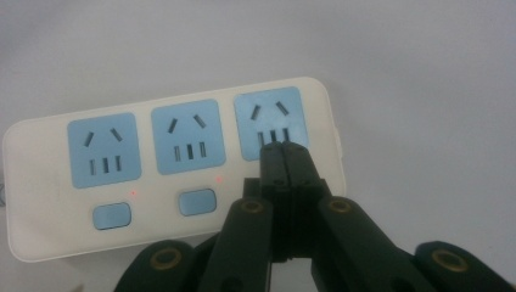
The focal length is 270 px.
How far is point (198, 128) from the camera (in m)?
0.132
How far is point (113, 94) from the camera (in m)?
0.164
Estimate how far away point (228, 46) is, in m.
0.170
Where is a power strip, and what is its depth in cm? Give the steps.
Position in the image: (125, 173)
Edges: (159, 100), (182, 236)
Size in the image = sqrt((182 - 159)^2 + (236 - 100)^2) = 138 px
Actual size ≈ 6.8 cm
Distance from the camera = focal length * actual size / size in the image = 270 * 6.8 / 138 = 13.3 cm
